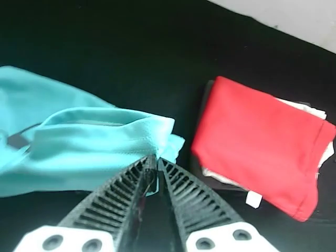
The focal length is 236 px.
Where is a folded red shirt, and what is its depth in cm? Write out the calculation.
Position in the image: (257, 141)
Endpoints: (197, 128), (318, 169)
Span in the image = sqrt((318 - 197)^2 + (169 - 128)^2) = 128 px
Actual span: about 17.0 cm
Depth = focal length * actual span / span in the image = 236 * 17.0 / 128 = 31.3 cm
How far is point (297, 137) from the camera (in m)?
0.313
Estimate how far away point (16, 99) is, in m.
0.264
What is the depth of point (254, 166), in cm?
27.6
